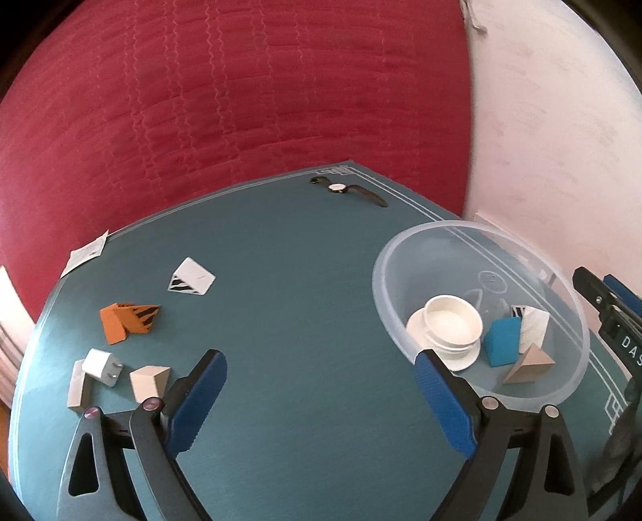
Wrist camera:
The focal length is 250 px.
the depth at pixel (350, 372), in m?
0.168 m
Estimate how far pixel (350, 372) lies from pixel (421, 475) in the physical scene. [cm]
9.0 cm
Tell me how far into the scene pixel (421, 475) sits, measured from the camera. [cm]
10.7 cm
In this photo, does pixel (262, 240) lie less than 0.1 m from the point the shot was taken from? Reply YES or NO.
NO
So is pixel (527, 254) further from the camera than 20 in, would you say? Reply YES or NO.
NO
